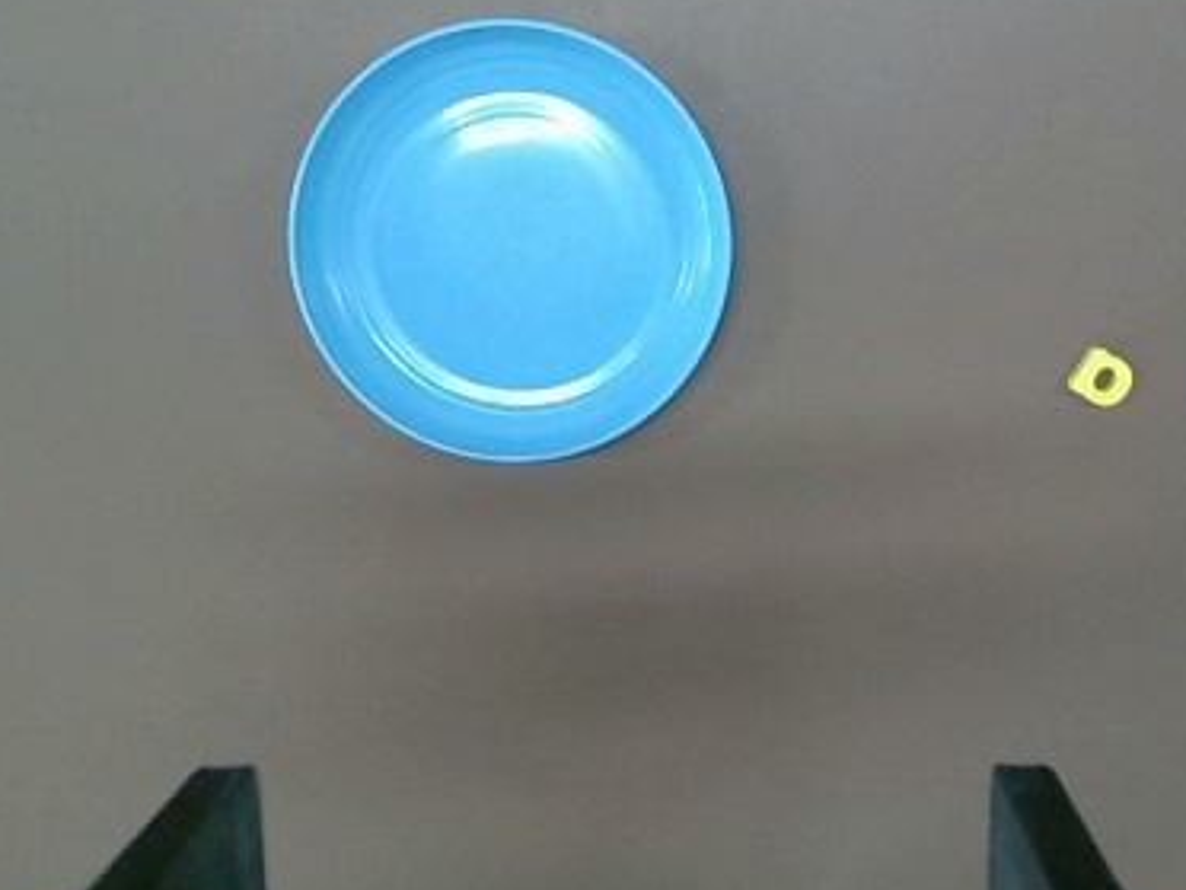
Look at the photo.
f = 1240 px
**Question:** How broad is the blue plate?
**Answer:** About 19.9cm.

